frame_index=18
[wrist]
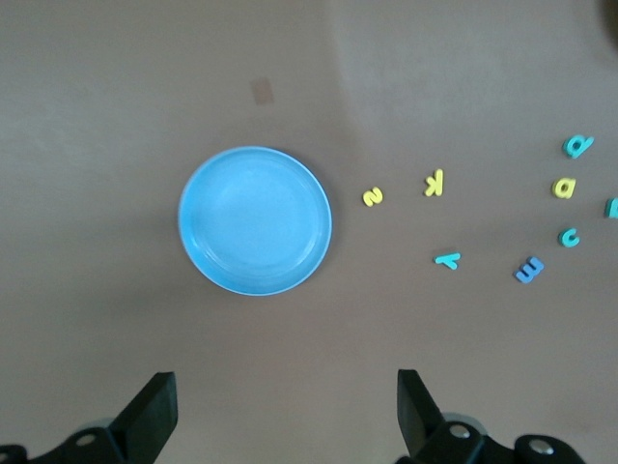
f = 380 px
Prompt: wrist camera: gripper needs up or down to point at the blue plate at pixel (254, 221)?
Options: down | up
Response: up

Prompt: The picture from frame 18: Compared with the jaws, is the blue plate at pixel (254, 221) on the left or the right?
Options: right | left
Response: left

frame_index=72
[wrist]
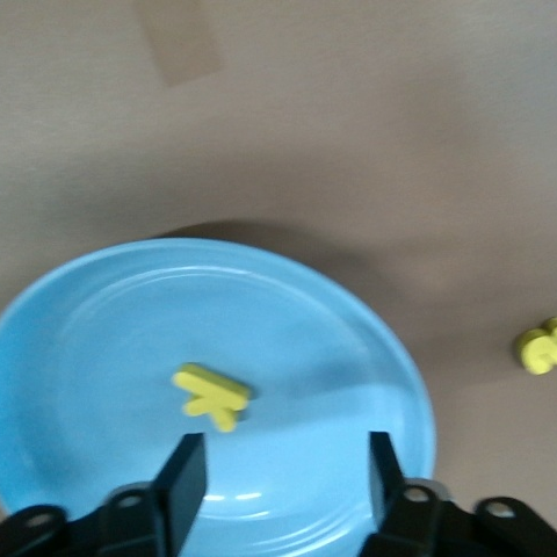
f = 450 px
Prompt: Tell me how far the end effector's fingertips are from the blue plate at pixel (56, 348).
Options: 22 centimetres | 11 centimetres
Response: 11 centimetres

